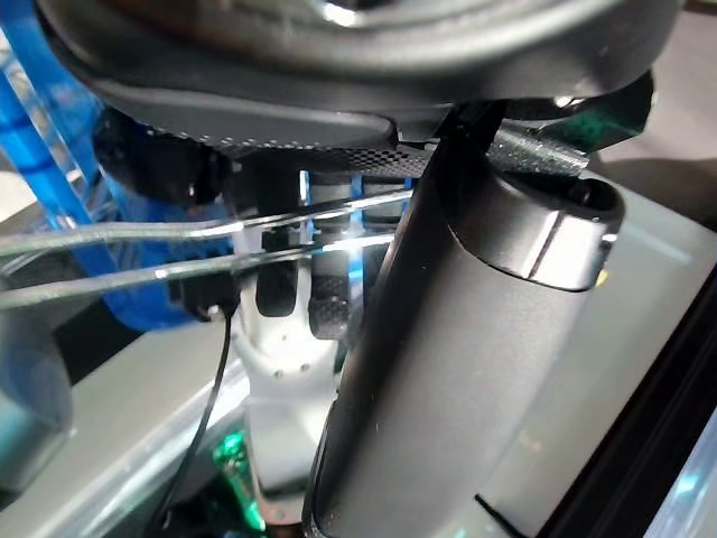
Q1. Give me the range from the camera to pixel (641,169). Round it.
A1. 100 cm.

